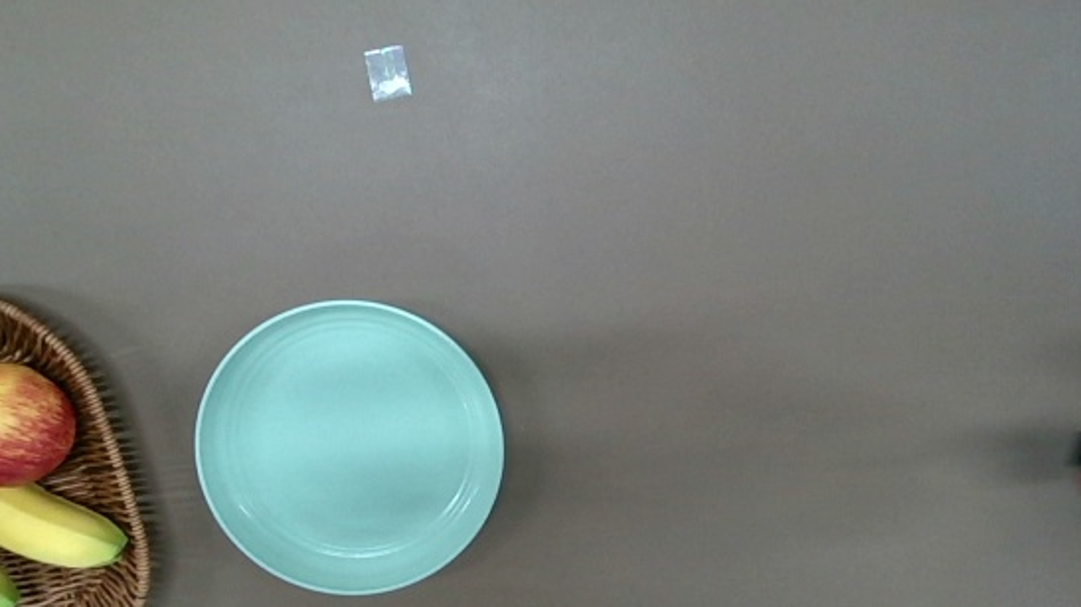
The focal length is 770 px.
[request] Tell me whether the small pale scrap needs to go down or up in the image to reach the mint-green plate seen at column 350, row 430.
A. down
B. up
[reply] A
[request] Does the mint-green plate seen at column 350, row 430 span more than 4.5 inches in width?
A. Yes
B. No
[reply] A
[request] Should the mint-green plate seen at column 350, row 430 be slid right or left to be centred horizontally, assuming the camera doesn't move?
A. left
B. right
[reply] B
